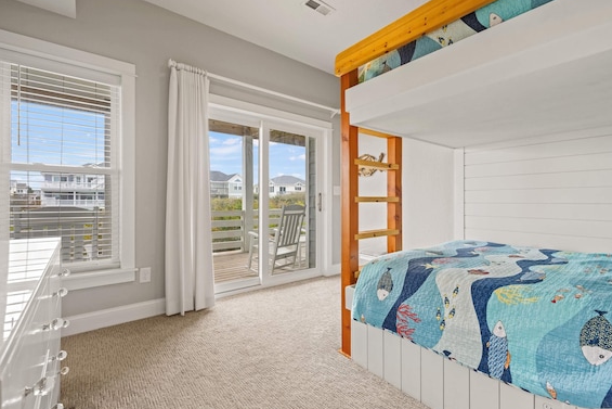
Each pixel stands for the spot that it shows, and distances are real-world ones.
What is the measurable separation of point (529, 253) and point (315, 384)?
57.1 inches

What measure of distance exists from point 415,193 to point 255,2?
2397 mm

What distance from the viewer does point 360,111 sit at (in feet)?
5.85

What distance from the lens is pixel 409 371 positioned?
1.52 meters

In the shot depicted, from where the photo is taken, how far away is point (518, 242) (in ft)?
7.82

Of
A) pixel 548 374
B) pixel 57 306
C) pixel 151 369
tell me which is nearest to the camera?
pixel 548 374

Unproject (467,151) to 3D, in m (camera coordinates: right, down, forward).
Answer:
(1.39, -0.46, 2.70)

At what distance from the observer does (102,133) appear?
253 centimetres

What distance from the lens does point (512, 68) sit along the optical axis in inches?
44.4

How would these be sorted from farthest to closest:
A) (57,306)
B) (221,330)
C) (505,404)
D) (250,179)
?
(250,179) > (221,330) > (57,306) > (505,404)

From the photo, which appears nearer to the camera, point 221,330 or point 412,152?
point 221,330

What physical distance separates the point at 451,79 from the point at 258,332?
198cm

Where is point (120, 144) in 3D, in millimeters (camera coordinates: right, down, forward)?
(-1431, -462, 2545)

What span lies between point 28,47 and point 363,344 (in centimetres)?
285

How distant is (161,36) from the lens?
274 centimetres

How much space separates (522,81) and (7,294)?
5.48 ft

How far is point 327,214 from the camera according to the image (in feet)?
13.2

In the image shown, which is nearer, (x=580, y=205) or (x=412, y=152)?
(x=580, y=205)

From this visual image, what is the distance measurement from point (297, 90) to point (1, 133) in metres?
2.56

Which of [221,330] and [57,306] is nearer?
[57,306]

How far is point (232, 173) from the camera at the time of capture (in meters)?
3.31

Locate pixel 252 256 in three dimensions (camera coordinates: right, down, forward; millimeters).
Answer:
(-576, 571, 3544)

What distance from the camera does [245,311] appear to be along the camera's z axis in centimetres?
275
